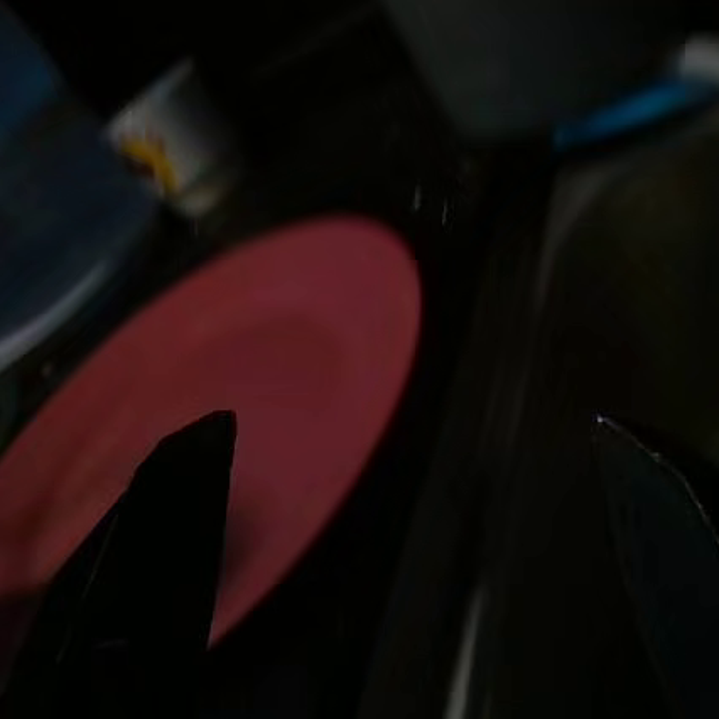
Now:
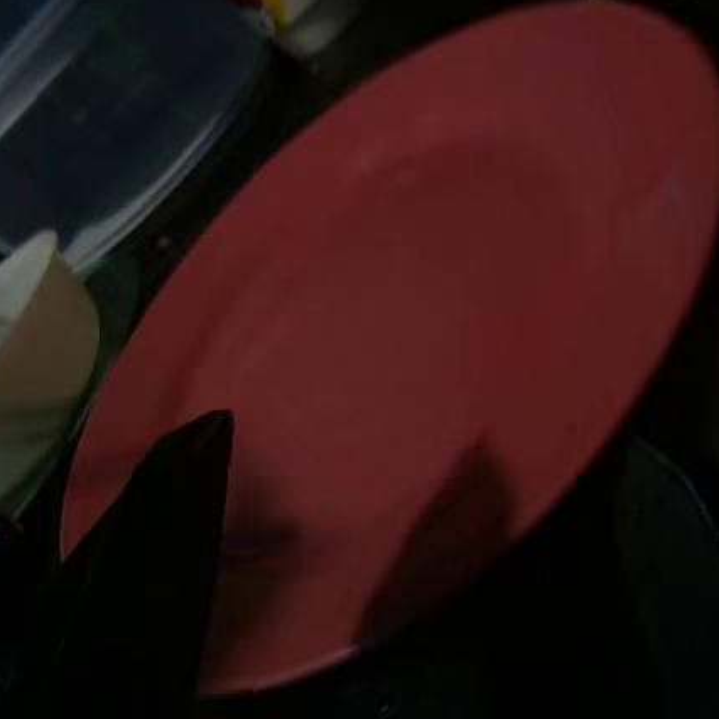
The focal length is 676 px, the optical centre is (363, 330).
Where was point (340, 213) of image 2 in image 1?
[193, 360]
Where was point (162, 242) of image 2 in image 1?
[45, 370]
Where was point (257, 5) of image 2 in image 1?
[150, 175]
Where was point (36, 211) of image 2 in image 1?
out of view
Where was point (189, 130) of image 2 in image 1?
[81, 272]
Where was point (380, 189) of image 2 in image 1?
[225, 344]
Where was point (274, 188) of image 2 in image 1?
[143, 335]
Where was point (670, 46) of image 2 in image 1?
[402, 273]
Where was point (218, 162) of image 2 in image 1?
[105, 301]
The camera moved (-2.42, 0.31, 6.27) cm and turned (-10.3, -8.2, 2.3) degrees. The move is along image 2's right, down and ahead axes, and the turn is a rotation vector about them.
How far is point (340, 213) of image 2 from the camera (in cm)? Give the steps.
In image 1: (193, 360)
Lens distortion: small
With the camera's turn undone = (193, 360) rotated by (10.3, 8.2, -2.3) degrees = (291, 243)
Disparity in x = 291 - 340 = -49 px
Pixels from centre = 291 - 363 = -72 px
Depth = (focal length * move right - pixels from centre * move ahead) / disparity = (676 * (-2.42) - (-72) * 6.27) / (-49) = (-1635.92 - (-451.44)) / (-49) = -1184.48 / (-49) = 24.2 cm
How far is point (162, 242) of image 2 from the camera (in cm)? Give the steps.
In image 1: (45, 370)
Lens distortion: small
With the camera's turn undone = (45, 370) rotated by (10.3, 8.2, -2.3) degrees = (155, 259)
Disparity in y = 259 - 242 = 17 px
Pixels from centre = 259 - 330 = -71 px
Depth = (focal length * move down - pixels from centre * move ahead) / disparity = (676 * 0.31 - (-71) * 6.27) / 17 = (209.56 - (-445.17)) / 17 = 654.73 / 17 = 38.5 cm
